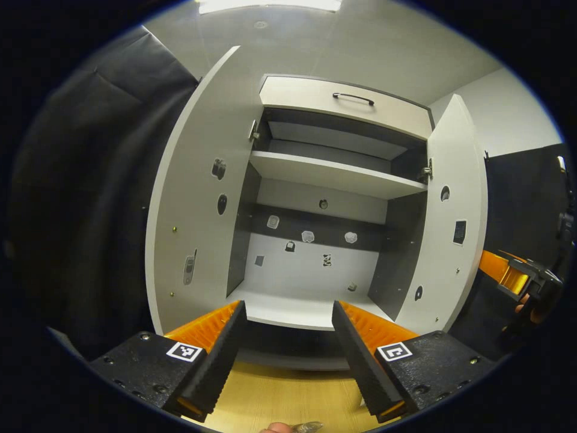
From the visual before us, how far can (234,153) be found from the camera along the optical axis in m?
0.328

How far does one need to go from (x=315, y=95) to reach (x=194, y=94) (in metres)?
0.371

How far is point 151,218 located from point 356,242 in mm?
618

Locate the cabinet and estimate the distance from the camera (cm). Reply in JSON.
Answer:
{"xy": [321, 282], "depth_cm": 63.1}

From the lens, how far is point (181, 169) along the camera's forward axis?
183 mm

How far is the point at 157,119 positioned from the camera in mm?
517

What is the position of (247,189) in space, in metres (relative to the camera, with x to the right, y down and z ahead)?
(-0.114, -0.086, 0.517)

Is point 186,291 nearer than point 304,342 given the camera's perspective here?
Yes

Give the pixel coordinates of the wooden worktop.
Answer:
(285,400)

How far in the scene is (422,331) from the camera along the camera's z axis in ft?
0.829

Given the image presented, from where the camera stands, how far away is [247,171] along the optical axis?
19.40 inches

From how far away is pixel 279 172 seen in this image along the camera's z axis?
0.571m

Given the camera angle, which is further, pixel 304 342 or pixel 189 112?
pixel 304 342

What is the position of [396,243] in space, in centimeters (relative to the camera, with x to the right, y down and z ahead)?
(33.4, 9.5, 52.0)

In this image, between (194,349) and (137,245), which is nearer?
(194,349)

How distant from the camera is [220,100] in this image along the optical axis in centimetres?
21.6

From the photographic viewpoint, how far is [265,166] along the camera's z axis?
0.525 meters

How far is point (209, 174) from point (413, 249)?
1.649 ft

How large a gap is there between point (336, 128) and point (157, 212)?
0.520 metres
